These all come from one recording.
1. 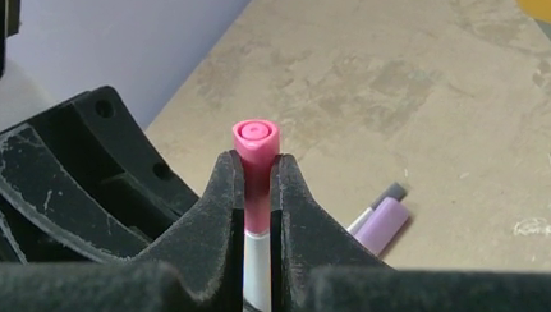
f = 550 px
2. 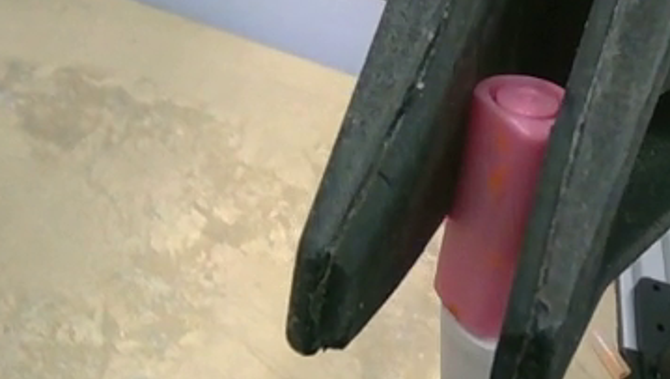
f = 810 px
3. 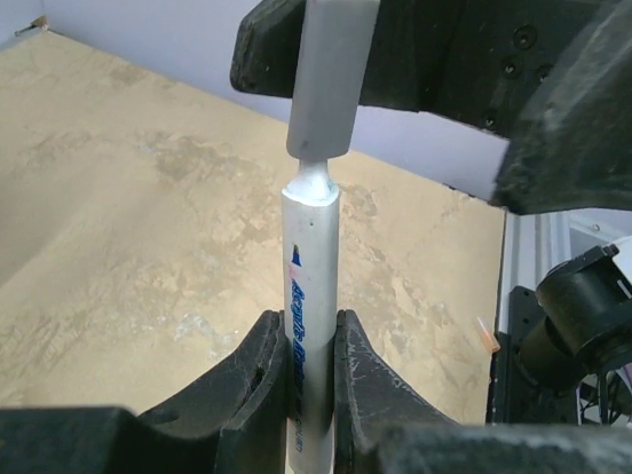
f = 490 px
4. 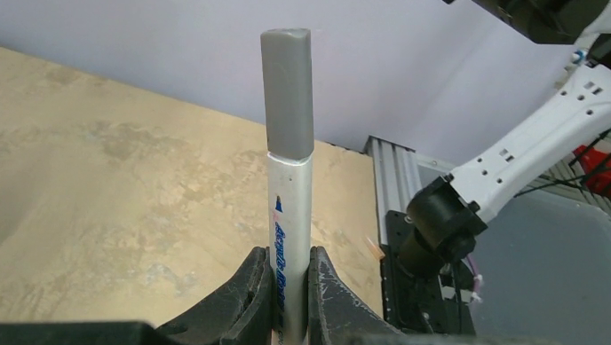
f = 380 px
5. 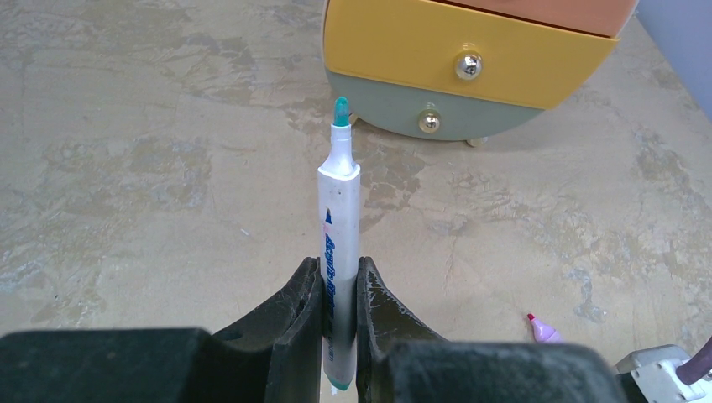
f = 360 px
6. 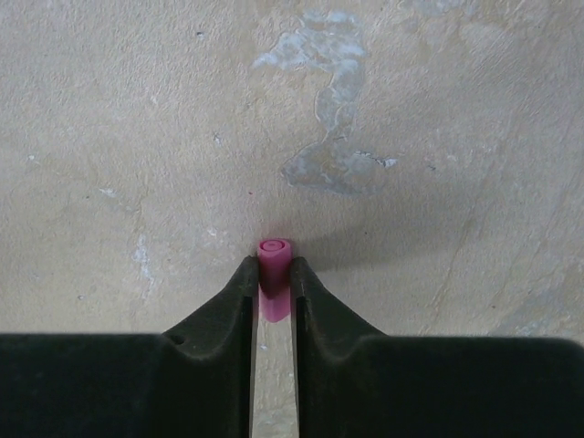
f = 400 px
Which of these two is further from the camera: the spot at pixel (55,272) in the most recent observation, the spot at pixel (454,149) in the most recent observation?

That would be the spot at pixel (55,272) in the most recent observation.

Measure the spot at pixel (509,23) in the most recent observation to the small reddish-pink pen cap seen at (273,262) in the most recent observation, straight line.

It's about 103 mm.

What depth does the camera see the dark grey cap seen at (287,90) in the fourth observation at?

91 mm from the camera.

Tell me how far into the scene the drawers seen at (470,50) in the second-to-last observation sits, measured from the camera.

The depth is 281 mm.

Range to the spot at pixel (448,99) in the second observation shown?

79 mm or so.

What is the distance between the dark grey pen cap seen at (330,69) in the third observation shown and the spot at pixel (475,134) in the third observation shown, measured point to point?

Looks like 617 mm.

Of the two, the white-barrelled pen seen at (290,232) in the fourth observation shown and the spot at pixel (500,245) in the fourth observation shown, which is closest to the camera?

The white-barrelled pen seen at (290,232) in the fourth observation shown is nearer.

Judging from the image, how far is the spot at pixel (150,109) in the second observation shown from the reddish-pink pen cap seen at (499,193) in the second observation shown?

Close to 551 mm.

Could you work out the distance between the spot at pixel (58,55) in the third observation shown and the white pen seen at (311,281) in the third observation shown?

About 723 mm, straight-line.

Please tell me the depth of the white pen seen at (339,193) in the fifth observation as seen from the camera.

Roughly 101 mm from the viewpoint.

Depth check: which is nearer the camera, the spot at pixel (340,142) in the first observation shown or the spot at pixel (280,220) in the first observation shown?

The spot at pixel (280,220) in the first observation shown is nearer.

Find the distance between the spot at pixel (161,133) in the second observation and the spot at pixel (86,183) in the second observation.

~70 mm

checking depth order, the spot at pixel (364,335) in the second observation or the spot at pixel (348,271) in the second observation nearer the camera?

Should be the spot at pixel (348,271) in the second observation.

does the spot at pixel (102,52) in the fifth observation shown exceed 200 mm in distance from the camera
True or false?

true

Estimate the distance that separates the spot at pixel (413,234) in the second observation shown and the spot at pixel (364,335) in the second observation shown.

I'd say 428 mm.

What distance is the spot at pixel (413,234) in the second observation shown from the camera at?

Around 84 mm.

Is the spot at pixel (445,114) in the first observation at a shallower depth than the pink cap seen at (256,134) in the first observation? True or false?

false

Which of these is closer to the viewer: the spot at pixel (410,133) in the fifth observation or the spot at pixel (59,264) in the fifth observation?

The spot at pixel (59,264) in the fifth observation is closer.

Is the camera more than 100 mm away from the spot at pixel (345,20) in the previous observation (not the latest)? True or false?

true

